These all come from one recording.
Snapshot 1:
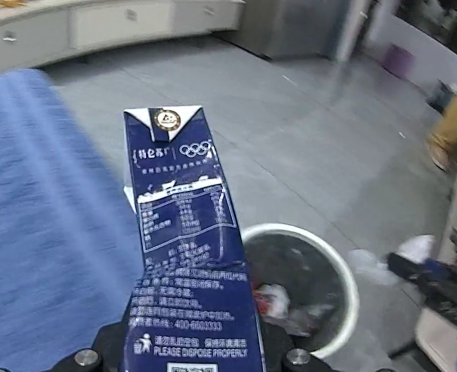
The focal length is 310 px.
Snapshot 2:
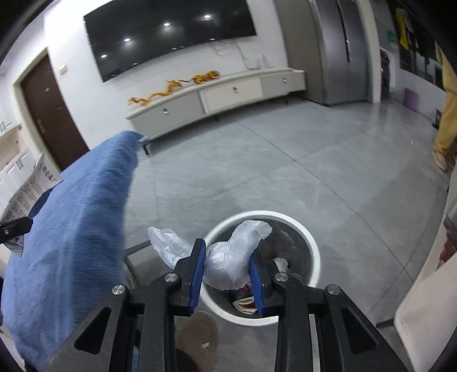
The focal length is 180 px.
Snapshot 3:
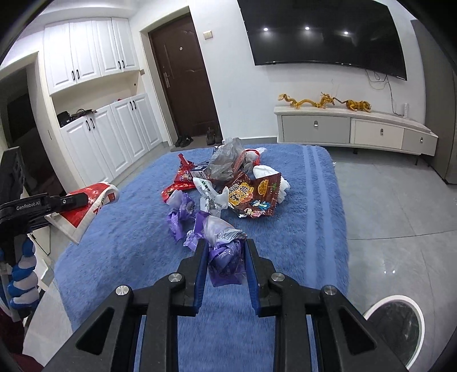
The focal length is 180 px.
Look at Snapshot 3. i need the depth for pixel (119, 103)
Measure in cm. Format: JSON {"answer_cm": 162.0}
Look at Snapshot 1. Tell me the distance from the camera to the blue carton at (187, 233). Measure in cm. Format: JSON {"answer_cm": 9.8}
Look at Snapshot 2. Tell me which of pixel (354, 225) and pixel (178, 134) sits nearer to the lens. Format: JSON {"answer": "pixel (354, 225)"}
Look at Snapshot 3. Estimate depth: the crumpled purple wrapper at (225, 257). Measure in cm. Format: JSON {"answer_cm": 10.7}
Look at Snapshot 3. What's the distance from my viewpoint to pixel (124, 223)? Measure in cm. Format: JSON {"answer_cm": 35.2}
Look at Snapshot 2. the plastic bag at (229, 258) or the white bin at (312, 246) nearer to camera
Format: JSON {"answer": "plastic bag"}
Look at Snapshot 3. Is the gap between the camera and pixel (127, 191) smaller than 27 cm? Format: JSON {"answer": false}
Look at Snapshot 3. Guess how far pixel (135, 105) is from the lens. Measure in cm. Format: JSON {"answer_cm": 187.9}
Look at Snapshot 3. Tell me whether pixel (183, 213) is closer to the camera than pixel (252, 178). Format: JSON {"answer": true}
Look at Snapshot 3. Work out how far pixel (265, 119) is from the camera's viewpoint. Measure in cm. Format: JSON {"answer_cm": 153.9}
